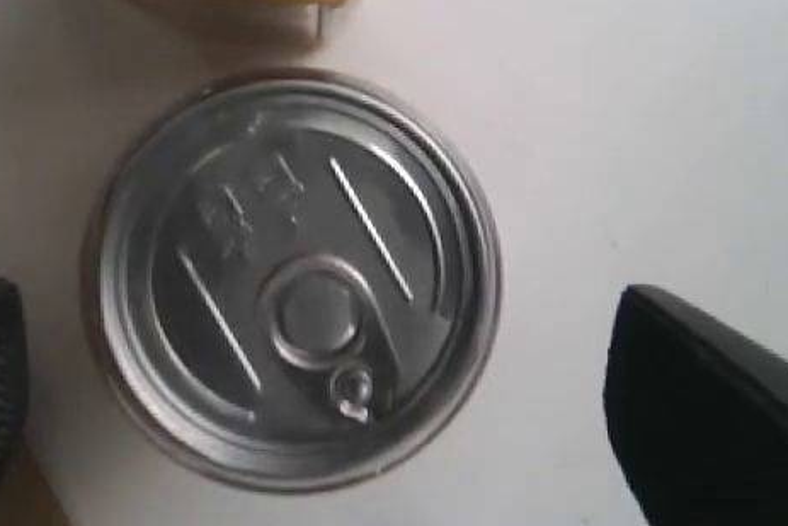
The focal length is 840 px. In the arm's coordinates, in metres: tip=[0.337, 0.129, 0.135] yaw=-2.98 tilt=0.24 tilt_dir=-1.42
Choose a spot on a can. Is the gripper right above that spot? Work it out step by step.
Can: at (291, 269)
Going straight down, the gripper lands at: (311, 322)
Offset right in the image ≈ -0.004 m
Offset up in the image ≈ 0.010 m
Image right, in the arm's axes = (cos(yaw), sin(yaw)) = (cos(-2.98), sin(-2.98)) = (-0.987, -0.161)
Image up, in the arm's axes = (-sin(yaw), cos(yaw)) = (0.161, -0.987)
Move = offset right × image right + offset up × image up = -0.004 × (-0.987, -0.161) + 0.010 × (0.161, -0.987) = (0.006, -0.009) m
New position = tip + move = (0.337, 0.129) + (0.006, -0.009) = (0.343, 0.120) m
Distance to move = √(0.006² + (-0.009)²) = 0.011 m
Lined up (within 0.02 m)? 0.011 < 0.02, so yes
